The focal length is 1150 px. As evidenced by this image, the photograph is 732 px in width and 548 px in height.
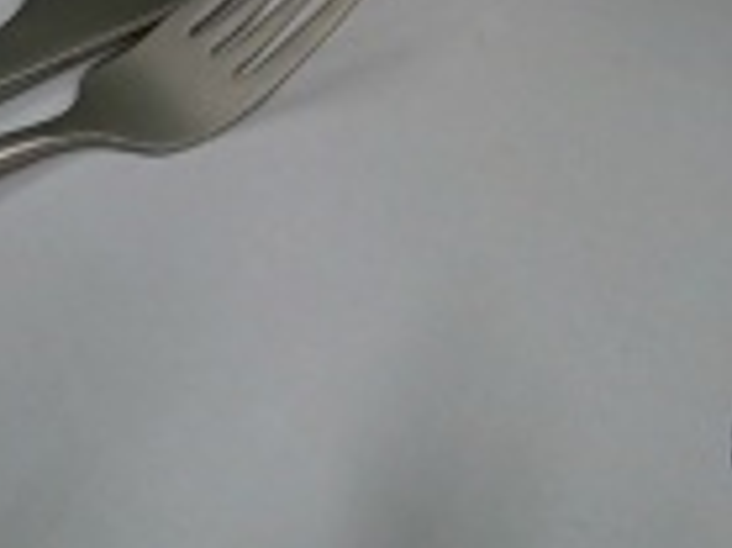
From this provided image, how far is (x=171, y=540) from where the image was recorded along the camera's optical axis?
0.460 ft

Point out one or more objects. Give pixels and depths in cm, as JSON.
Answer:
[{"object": "metal knife", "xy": [76, 18], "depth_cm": 18.3}]

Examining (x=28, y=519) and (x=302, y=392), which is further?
(x=302, y=392)

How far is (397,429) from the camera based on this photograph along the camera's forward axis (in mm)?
158

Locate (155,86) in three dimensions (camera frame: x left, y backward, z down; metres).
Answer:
(0.034, -0.181, -0.030)

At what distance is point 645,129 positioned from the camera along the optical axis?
20.7 cm

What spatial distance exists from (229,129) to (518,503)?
7.1 cm

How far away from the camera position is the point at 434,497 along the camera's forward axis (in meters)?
0.154

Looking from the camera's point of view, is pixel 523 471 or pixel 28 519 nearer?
pixel 28 519

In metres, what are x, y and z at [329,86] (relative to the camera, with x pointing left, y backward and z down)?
(0.007, -0.195, -0.031)

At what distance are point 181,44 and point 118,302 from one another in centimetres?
5.2

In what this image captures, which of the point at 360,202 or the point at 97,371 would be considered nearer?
the point at 97,371

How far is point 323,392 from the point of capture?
15.9 centimetres

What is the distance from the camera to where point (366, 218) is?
0.179 meters

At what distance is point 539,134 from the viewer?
20.0 centimetres

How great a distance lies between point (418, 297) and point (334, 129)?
0.034m

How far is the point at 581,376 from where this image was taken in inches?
6.76
